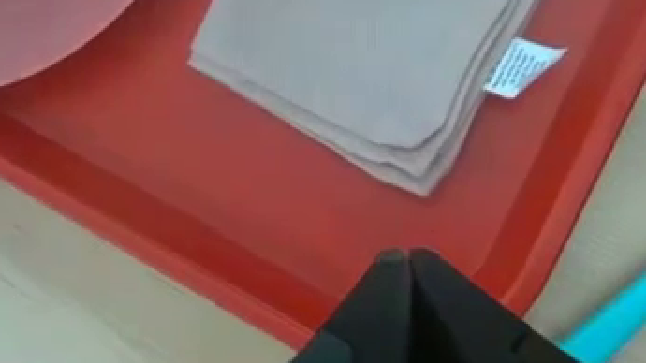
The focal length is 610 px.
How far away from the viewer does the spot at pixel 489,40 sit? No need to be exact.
I'd say 23 centimeters.

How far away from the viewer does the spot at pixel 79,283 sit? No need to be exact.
I'd say 28 centimeters.

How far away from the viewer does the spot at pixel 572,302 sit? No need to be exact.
I'd say 23 centimeters.

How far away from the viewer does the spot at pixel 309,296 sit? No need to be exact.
I'd say 25 centimeters.

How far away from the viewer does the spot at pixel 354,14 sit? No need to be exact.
I'd say 25 centimeters.

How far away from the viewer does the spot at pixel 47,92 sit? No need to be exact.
I'd say 29 centimeters.

